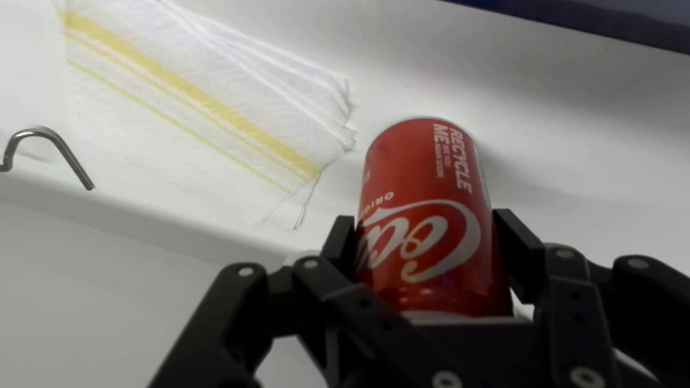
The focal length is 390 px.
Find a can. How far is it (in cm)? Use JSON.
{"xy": [423, 210], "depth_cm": 14.2}
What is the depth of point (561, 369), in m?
0.071
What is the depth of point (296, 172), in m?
0.245
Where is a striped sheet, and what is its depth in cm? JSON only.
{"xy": [188, 116], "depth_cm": 22.8}
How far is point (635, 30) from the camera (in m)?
0.135
